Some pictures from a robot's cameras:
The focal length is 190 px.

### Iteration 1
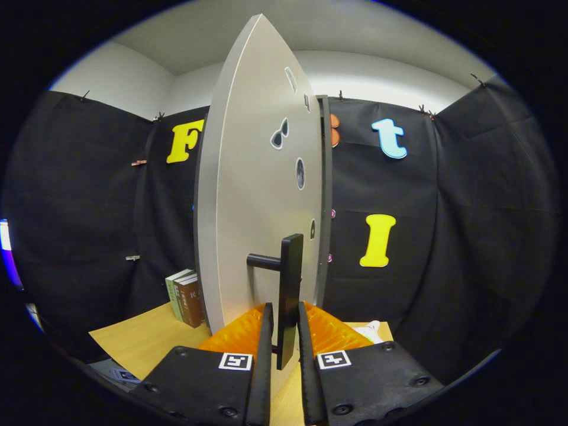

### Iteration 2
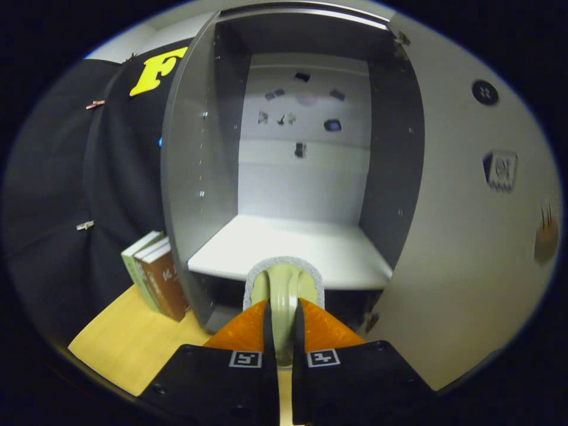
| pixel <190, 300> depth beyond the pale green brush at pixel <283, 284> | 170mm. |
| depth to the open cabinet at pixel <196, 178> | 306mm. |
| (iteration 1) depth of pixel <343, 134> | 892mm. |
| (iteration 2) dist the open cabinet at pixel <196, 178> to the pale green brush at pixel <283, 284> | 260mm. |
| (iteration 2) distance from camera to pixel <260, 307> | 119mm. |
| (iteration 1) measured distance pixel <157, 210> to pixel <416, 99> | 1861mm. |
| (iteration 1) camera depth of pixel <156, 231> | 1041mm. |
